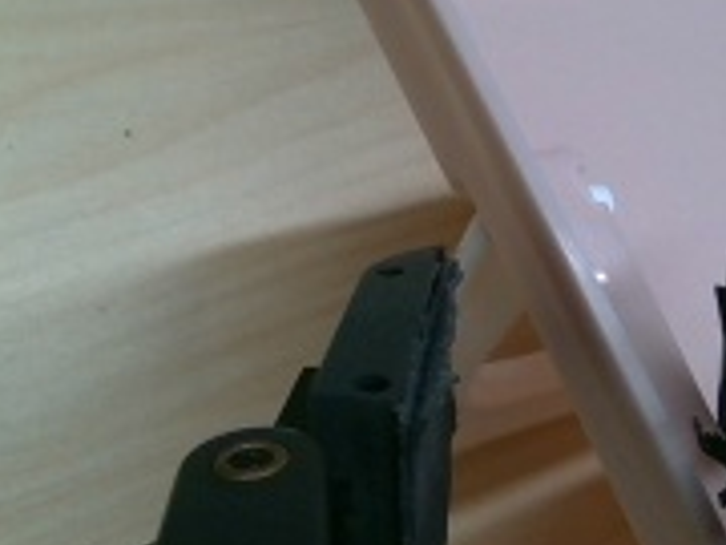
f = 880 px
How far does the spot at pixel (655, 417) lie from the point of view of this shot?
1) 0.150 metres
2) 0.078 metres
2) 0.078 metres
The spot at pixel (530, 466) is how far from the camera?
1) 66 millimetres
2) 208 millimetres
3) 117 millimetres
2) 208 millimetres
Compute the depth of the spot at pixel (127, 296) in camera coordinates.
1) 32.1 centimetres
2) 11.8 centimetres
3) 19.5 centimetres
3) 19.5 centimetres
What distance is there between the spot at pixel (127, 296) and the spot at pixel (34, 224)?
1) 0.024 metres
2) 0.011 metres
1) 0.024 metres
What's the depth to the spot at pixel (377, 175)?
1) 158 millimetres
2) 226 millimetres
2) 226 millimetres
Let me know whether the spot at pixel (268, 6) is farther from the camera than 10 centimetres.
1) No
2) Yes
2) Yes
